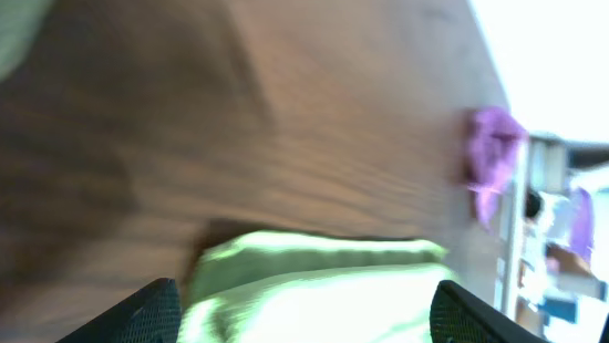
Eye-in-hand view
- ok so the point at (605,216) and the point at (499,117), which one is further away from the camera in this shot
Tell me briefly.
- That's the point at (605,216).
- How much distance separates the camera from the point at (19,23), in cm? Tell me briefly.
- The camera is 9.2cm from the point at (19,23).
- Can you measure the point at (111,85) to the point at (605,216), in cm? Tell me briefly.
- Roughly 358.3cm in a straight line.
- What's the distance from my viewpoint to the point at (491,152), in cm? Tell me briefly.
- Approximately 50.3cm.
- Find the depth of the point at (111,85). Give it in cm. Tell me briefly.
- The depth is 11.3cm.
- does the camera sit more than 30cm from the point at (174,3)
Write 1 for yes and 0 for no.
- 0
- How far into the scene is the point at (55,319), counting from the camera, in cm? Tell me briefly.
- 10.4cm or so.
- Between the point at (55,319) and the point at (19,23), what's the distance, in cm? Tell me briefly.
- About 8.3cm, straight-line.
